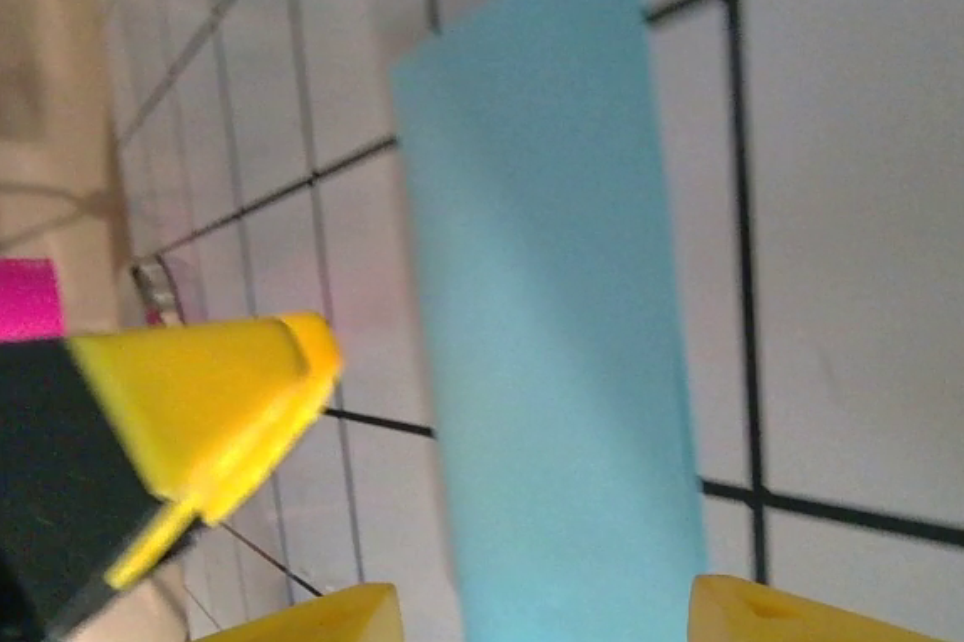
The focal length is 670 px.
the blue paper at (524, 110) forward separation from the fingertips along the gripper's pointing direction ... 12 centimeters.
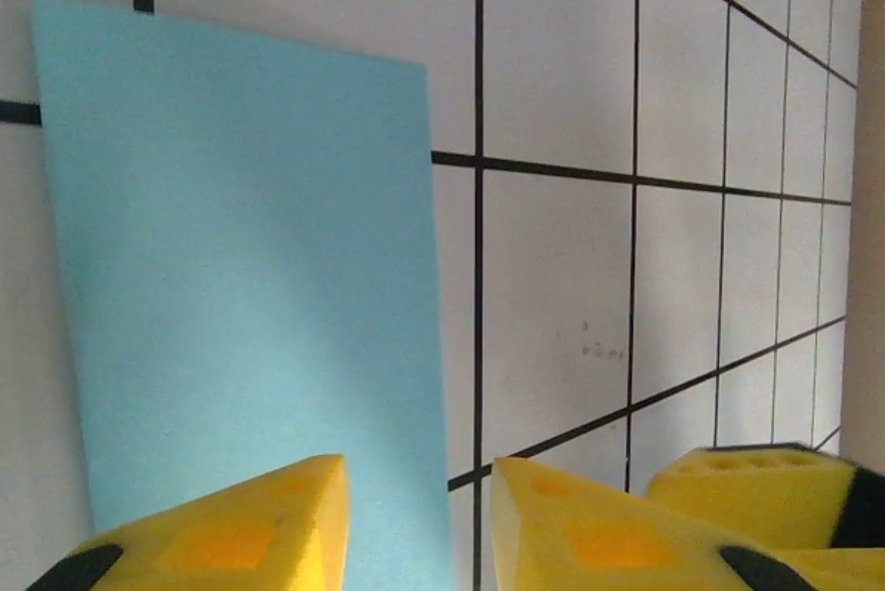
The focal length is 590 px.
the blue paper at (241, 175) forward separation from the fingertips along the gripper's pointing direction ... 6 centimeters.
